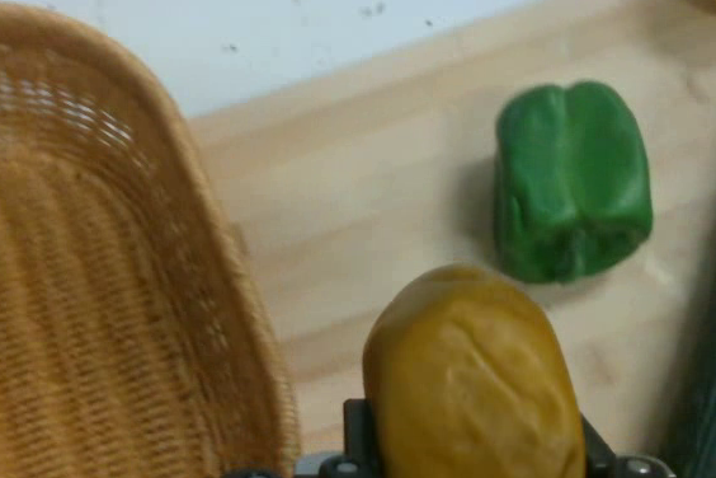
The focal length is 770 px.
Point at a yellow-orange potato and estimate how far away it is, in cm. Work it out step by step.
Pixel: (477, 408)
Opposite edges: (377, 443), (574, 395)
Size in pixels = √((574 − 377)² + (443 − 395)²) = 203 px
Real size ≈ 3.9 cm
Distance from the camera = focal length × real size ÷ size in pixels = 770 × 3.9 ÷ 203 = 14.8 cm
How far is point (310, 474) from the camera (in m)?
0.145
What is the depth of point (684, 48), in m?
0.415
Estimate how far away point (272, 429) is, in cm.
31.2
